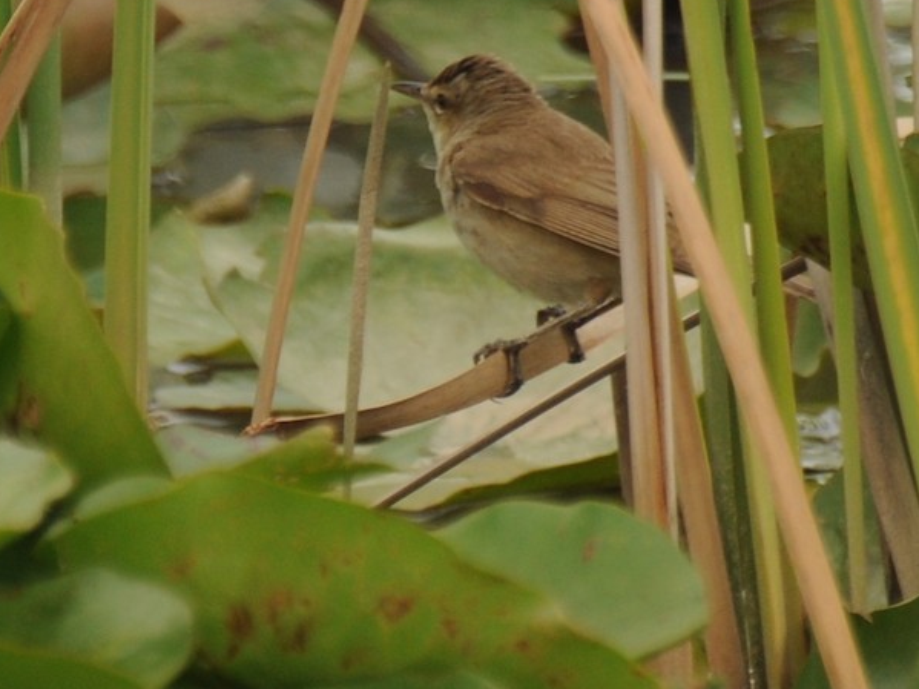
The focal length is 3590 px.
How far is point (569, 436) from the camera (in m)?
0.918
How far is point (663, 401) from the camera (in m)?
0.698
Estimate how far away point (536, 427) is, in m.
0.924
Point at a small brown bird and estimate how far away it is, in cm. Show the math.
Position in the image: (527, 183)
Edges: (445, 72), (606, 296)
Span in pixels = sqrt((606 - 445)**2 + (296 - 72)**2) = 276 px
Physical span ~ 8.2 cm
Depth = focal length * physical span / span in pixels = 3590 * 8.2 / 276 = 106.7 cm
